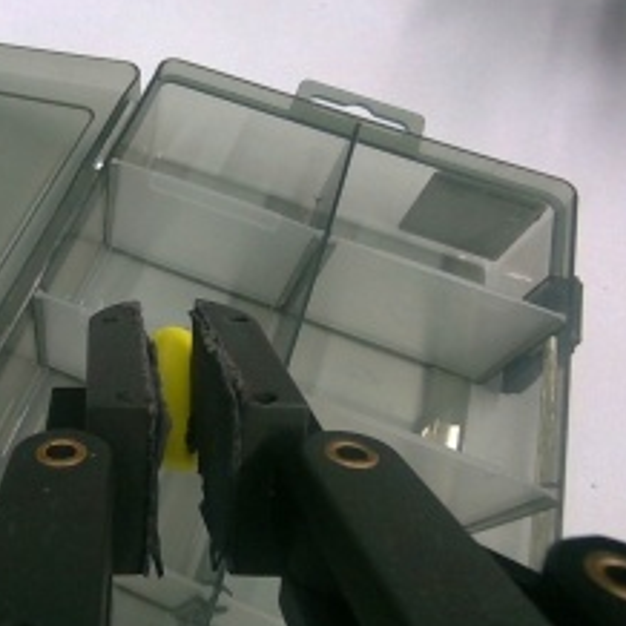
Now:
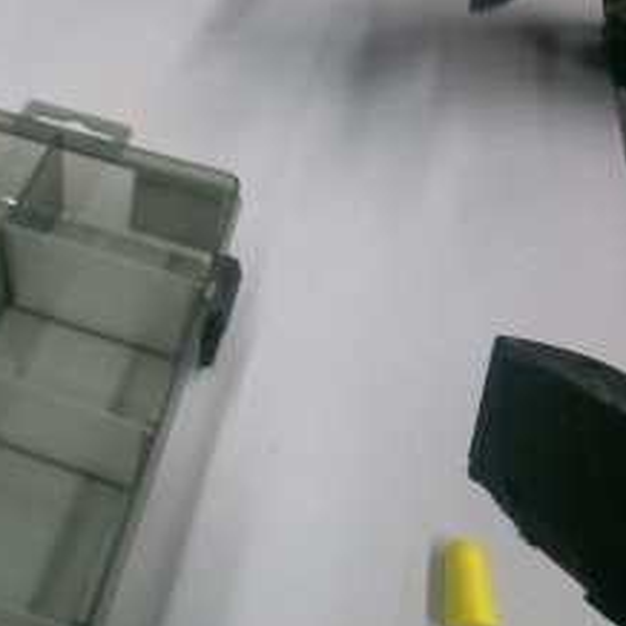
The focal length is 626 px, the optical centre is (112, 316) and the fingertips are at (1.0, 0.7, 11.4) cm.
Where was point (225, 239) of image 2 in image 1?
[567, 260]
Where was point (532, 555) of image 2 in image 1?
out of view
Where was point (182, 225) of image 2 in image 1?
[470, 228]
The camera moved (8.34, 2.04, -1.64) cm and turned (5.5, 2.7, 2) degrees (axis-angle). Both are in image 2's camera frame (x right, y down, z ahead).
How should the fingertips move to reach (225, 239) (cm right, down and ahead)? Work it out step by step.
Same point in image 1: (567, 260)
Lens distortion: small
Corrected for the turn = (567, 260) rotated by (-5.5, -2.7, -2) degrees = (520, 306)
Parallax in x = 520 - 225 = 295 px
Pixels from centre = 520 - 112 = 408 px
Depth = (focal length * move right - pixels from centre * move ahead) / parallax = (626 * 8.34 - 408 * (-1.64)) / 295 = (5220.84 - (-669.12)) / 295 = 5889.96 / 295 = 20.0 cm
Right of the camera = (x - centre x) * depth / focal length = (225 - 112) * 20.0 / 626 = 3.6 cm
Down from the camera = (y - centre y) * depth / focal length = (239 - 316) * 20.0 / 626 = -2.5 cm
From the fingertips = (right, down, depth) - fingertips = (3.6, -2.5, 20.0) - (1.0, 0.7, 11.4) = (2.6, -3.2, 8.6) cm
Between the fingers? no
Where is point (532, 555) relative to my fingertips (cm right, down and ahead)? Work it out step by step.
Same point in image 1: out of view, so can't triangulate
Depth by eye ≈ 18.5 cm
Right of the camera ≈ 12.6 cm
Down from the camera ≈ 7.2 cm
From the fingertips = (right, down, depth) - fingertips = (12.6, 7.2, 18.5) - (1.0, 0.7, 11.4) = (11.6, 6.5, 7.1) cm
Between the fingers? no
